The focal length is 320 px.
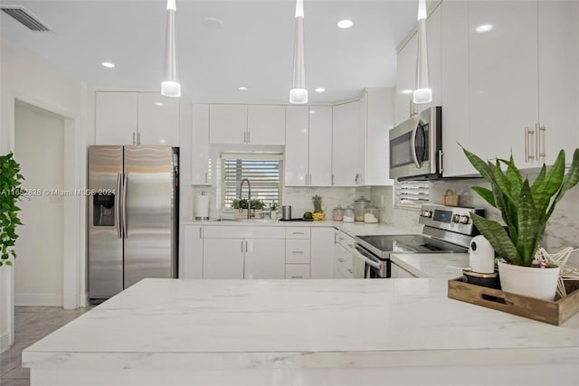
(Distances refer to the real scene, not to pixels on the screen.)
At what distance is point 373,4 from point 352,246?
194cm

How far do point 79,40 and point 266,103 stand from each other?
7.10 ft

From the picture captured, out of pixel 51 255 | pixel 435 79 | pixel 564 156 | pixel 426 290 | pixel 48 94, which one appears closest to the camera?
pixel 564 156

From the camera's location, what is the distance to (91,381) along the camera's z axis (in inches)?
29.1

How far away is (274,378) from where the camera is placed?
29.6 inches

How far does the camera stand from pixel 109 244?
11.9 ft

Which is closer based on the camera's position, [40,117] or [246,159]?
[40,117]

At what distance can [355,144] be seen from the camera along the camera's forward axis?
156 inches

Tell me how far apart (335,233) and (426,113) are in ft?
6.87

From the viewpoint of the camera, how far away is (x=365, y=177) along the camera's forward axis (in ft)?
11.7

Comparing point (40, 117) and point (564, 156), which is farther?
point (40, 117)

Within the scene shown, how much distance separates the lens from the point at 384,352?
72 centimetres

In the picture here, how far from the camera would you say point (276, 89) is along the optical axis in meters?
3.62

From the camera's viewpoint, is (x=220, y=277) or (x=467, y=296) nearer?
(x=467, y=296)

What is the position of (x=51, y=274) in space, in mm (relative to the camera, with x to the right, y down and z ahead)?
(-2744, 937, 3633)

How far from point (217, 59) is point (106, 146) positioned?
1.76 meters

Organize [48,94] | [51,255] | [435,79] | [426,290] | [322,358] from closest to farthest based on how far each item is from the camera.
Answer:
[322,358]
[426,290]
[435,79]
[48,94]
[51,255]

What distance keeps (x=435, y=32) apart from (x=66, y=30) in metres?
2.66

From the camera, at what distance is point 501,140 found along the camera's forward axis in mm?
1423

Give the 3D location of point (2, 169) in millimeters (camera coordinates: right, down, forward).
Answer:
(-2039, -167, 2240)

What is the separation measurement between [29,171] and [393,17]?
4.03m

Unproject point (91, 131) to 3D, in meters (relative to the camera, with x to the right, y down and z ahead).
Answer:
(-2.35, -0.73, 3.76)

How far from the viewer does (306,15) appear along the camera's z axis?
210cm
